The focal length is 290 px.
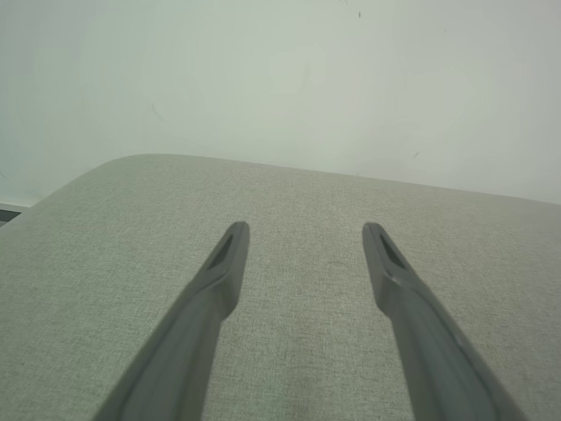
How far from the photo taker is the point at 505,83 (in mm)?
533

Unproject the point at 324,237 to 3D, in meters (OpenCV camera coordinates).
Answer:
(0.046, 0.027, 0.291)

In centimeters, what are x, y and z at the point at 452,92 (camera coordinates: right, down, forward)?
(34.6, -23.9, 55.1)

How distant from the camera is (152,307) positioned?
215 millimetres

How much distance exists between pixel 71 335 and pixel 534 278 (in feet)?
1.334

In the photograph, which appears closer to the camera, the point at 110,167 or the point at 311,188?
the point at 311,188

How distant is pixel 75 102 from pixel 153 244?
21.31 inches

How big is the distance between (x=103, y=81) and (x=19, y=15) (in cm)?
18.7

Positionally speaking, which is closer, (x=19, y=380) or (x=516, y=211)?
(x=19, y=380)

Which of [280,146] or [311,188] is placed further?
[280,146]

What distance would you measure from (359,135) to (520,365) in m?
0.505

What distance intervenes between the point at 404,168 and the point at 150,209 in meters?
0.537

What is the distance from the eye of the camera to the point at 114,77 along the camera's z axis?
594mm

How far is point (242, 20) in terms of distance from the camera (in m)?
0.531

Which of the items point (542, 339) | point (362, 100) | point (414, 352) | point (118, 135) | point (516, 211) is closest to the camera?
point (414, 352)

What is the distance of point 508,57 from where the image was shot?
1.683 ft

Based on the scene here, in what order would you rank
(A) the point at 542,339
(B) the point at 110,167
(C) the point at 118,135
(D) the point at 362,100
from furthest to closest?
(C) the point at 118,135 → (D) the point at 362,100 → (B) the point at 110,167 → (A) the point at 542,339

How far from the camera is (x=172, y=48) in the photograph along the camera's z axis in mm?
562

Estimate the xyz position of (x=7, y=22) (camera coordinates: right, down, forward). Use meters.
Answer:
(-0.537, -0.370, 0.558)

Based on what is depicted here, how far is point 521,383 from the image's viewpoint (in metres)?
0.176

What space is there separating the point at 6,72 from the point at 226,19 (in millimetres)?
490

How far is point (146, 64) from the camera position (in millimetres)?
579

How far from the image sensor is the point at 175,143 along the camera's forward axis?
2.135ft
